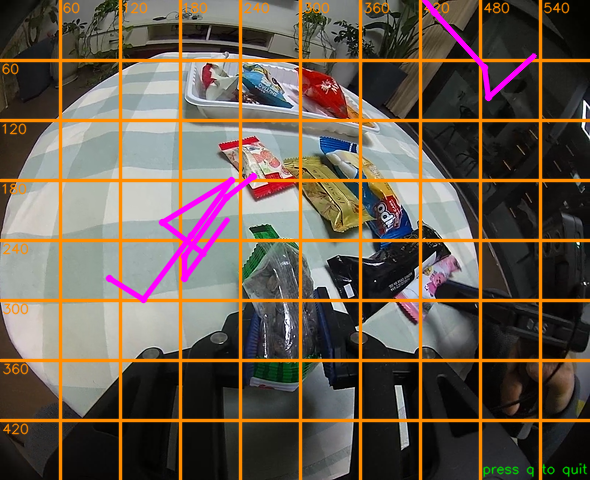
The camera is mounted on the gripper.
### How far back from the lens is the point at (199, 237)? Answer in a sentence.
The point at (199, 237) is at a depth of 5.8 inches.

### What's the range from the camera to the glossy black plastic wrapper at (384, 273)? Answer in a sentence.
Looking through the camera, the glossy black plastic wrapper at (384, 273) is about 6.2 inches away.

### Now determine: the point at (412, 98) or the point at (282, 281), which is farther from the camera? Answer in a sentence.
Of the point at (412, 98) and the point at (282, 281), the camera is farther from the point at (412, 98).

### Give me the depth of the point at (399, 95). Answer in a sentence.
In this image, the depth of the point at (399, 95) is roughly 75.5 inches.

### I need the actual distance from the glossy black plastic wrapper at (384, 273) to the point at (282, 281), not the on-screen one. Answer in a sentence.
In the real scene, the glossy black plastic wrapper at (384, 273) and the point at (282, 281) are separated by 3.8 inches, point to point.

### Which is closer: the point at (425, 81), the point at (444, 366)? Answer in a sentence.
Between the point at (444, 366) and the point at (425, 81), the nearer to the camera turns out to be the point at (444, 366).

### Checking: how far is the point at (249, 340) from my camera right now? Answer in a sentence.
The distance between the lens and the point at (249, 340) is 3.0 inches.

